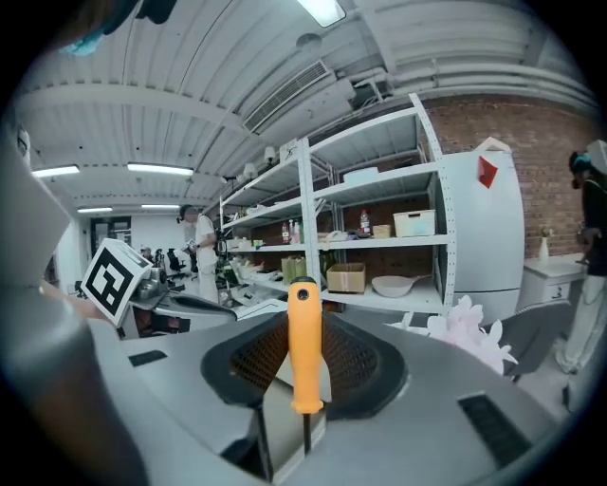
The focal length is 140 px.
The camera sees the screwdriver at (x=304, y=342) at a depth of 0.1 m.
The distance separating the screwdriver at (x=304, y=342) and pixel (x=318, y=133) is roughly 2.2 m.
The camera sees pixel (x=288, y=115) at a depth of 1.4 m.
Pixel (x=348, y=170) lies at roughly 1.5 m from the camera.
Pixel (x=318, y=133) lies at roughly 1.7 m from the camera.
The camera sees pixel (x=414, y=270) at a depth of 1.2 m.
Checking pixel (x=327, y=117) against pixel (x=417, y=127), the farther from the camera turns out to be pixel (x=327, y=117).
